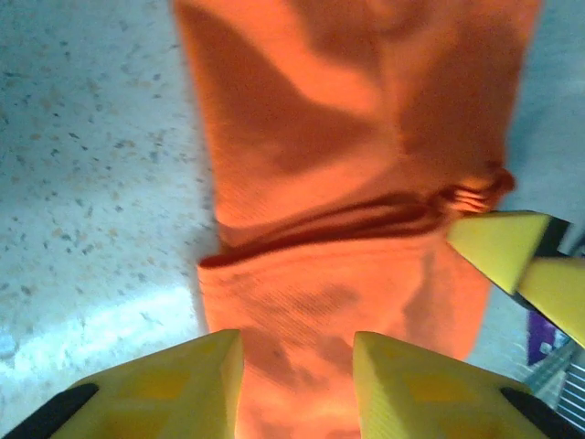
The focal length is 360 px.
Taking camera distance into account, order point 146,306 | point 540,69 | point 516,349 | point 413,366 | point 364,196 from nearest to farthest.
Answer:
point 413,366
point 146,306
point 364,196
point 540,69
point 516,349

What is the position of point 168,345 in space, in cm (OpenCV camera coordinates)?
(-5.4, 5.5, 15.3)

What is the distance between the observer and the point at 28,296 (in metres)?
0.12

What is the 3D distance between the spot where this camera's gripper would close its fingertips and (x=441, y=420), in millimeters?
43

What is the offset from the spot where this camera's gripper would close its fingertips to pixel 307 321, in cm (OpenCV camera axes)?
(0.6, 1.7, 8.5)

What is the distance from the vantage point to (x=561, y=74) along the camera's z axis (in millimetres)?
298

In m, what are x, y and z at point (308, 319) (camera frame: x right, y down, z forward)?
(0.008, 0.050, 0.179)

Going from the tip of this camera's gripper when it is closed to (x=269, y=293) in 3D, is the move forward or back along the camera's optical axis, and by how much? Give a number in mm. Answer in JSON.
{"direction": "forward", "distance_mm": 69}

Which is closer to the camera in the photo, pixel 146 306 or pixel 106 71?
pixel 106 71

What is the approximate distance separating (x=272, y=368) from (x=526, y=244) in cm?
18.1

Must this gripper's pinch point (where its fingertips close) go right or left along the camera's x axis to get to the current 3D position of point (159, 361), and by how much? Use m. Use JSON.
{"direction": "left", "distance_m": 0.028}

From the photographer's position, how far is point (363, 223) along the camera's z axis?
18.0cm

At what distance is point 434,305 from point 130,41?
0.779 ft

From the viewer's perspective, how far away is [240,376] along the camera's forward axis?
0.09m

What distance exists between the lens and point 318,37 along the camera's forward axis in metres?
0.14

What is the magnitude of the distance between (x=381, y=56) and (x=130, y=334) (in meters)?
0.16

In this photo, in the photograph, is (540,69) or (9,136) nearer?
(9,136)

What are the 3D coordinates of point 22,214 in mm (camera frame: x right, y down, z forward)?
(-85, -1, 111)

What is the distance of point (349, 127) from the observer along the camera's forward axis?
0.523 feet

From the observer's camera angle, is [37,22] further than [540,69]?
No

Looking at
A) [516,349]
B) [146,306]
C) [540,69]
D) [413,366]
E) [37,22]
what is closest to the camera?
[413,366]

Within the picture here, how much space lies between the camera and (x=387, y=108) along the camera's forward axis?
16.7 cm

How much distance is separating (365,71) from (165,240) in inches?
4.34

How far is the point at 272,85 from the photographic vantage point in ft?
0.46

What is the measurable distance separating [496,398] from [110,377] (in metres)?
0.07

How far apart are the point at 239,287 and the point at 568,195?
0.41 metres

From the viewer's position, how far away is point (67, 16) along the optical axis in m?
0.10
